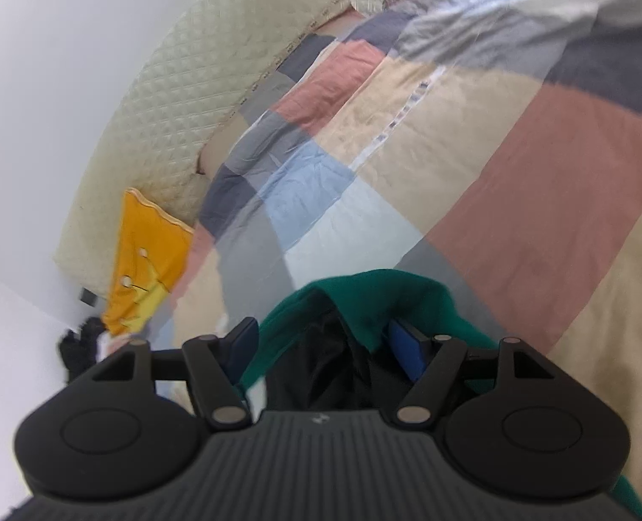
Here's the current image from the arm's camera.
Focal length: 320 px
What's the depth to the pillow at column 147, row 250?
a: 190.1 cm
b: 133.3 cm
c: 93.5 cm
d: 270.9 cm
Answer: c
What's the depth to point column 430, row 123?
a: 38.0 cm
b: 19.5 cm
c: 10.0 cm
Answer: a
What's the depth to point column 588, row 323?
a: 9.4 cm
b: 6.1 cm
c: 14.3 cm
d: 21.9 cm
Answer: c
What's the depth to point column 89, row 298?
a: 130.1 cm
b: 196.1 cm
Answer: a
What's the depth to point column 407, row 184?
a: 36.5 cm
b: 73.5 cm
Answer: a
